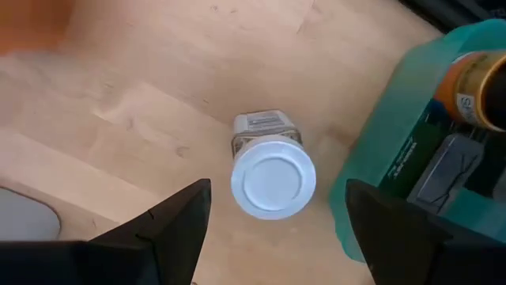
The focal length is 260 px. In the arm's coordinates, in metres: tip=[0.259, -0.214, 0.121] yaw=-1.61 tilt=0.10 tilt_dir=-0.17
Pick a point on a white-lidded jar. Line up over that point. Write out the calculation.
White-lidded jar: at (273, 176)
Going straight down, the gripper lands at: (275, 170)
Offset right in the image ≈ -0.001 m
Offset up in the image ≈ -0.002 m
Image right, in the arm's axes = (cos(yaw), sin(yaw)) = (cos(-1.61), sin(-1.61)) = (-0.039, -0.999)
Image up, in the arm's axes = (-sin(yaw), cos(yaw)) = (0.999, -0.039)
Move = offset right · image right + offset up · image up = -0.001 · (-0.039, -0.999) + (-0.002) · (0.999, -0.039) = (-0.002, 0.001) m
Target = tip + move = (0.259, -0.214) + (-0.002, 0.001) = (0.257, -0.213) m
Length of the move = √((-0.002)² + 0.001²) = 0.002 m
Lined up already (within 0.02 m)? 0.002 < 0.02, so yes
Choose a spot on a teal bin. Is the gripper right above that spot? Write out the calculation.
Teal bin: at (411, 150)
Going straight down, the gripper lands at: (275, 170)
Offset right in the image ≈ 0.098 m
Offset up in the image ≈ -0.002 m
Image right, in the arm's axes = (cos(yaw), sin(yaw)) = (cos(-1.61), sin(-1.61)) = (-0.039, -0.999)
Image up, in the arm's axes = (-sin(yaw), cos(yaw)) = (0.999, -0.039)
Move = offset right · image right + offset up · image up = 0.098 · (-0.039, -0.999) + (-0.002) · (0.999, -0.039) = (-0.006, -0.098) m
Target = tip + move = (0.259, -0.214) + (-0.006, -0.098) = (0.253, -0.312) m
Length of the move = √((-0.006)² + (-0.098)²) = 0.098 m
Lined up (within 0.02 m)? 0.098 ≥ 0.02, so no
